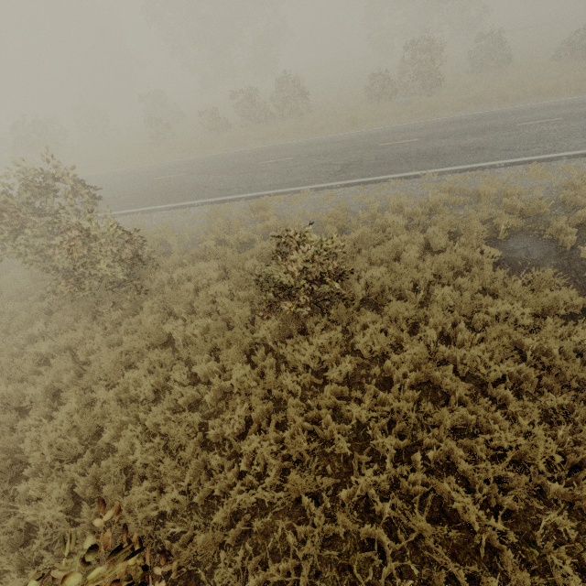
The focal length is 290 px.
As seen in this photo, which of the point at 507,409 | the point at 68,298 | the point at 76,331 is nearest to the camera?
the point at 507,409

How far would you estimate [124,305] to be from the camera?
7793 mm

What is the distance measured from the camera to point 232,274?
7.55 metres

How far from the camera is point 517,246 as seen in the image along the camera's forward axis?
296 inches

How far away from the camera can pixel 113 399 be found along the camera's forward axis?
538cm

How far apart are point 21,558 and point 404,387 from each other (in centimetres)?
601

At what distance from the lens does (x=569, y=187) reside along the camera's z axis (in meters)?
8.71

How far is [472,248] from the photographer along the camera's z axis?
23.5 feet

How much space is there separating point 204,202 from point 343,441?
1094cm

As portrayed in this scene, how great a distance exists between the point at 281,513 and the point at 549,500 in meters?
3.44

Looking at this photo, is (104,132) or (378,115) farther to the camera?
(104,132)

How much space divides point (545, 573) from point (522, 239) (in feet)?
23.4

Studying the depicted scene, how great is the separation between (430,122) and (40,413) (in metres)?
19.4

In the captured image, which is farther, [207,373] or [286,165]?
[286,165]

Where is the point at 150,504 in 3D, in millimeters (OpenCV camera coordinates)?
(-1968, 2918, 4051)

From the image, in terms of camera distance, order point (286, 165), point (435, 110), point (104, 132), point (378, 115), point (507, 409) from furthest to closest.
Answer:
point (104, 132) > point (378, 115) > point (435, 110) > point (286, 165) > point (507, 409)

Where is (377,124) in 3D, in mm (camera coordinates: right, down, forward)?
(5068, -10053, 17531)

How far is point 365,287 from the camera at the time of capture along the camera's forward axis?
23.7 feet

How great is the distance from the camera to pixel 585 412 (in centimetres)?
390

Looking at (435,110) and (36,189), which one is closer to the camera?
(36,189)

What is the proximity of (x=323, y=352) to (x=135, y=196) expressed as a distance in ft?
43.7

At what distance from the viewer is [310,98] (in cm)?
2761

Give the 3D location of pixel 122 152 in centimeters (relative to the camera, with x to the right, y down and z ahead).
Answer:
(-1305, -1074, 2239)
